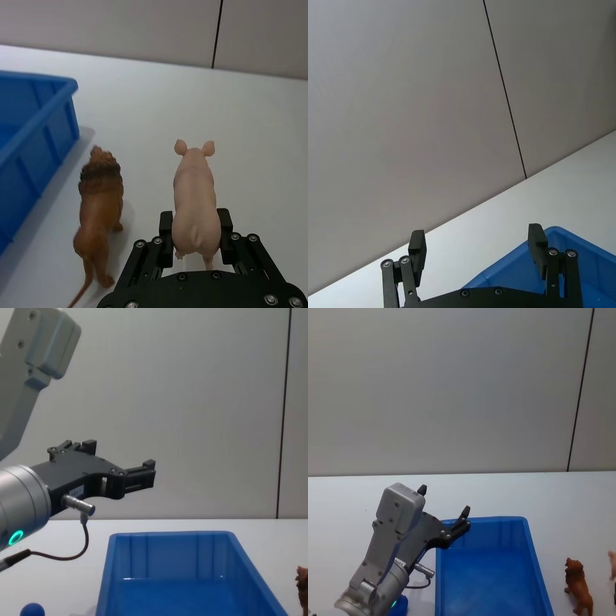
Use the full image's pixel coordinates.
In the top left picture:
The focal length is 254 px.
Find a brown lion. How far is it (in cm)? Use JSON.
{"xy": [99, 199], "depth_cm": 18.4}
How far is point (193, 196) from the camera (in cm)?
15.7
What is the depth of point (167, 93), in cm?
41.9
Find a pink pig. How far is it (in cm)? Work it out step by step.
Pixel: (193, 187)
Edges: (174, 203), (215, 205)
Apparent span = sqrt((215 - 174)^2 + (205 - 203)^2) = 41 px
Physical span ≈ 2.6 cm
Depth = focal length * physical span / apparent span = 254 * 2.6 / 41 = 16.1 cm
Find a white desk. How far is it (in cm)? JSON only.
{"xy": [304, 127], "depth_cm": 37.6}
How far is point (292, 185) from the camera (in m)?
0.286
